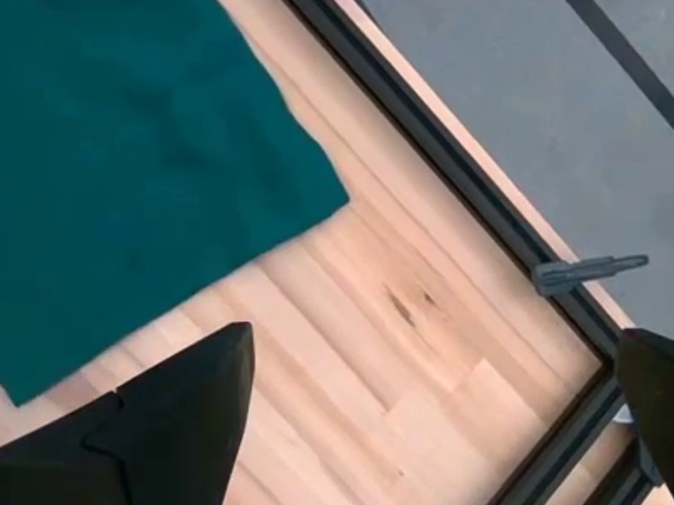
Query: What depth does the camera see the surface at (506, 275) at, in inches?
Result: 14.9 in
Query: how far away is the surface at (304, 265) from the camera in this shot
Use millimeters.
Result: 353 mm
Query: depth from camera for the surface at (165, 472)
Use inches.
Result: 2.8 in
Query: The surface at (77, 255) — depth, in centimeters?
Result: 32.8 cm
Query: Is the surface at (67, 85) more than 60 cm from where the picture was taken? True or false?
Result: false
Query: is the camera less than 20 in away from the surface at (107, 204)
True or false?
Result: true
